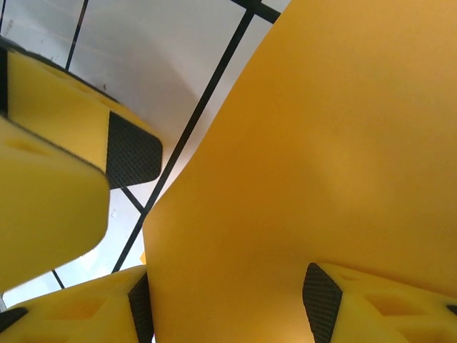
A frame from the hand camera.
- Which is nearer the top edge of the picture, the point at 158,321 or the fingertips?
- The fingertips
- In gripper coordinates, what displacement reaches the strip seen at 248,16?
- Right: 0.5cm; up: 7.8cm; forward: 4.5cm
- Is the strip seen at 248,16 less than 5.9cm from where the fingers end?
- Nope
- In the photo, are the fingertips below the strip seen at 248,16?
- Yep
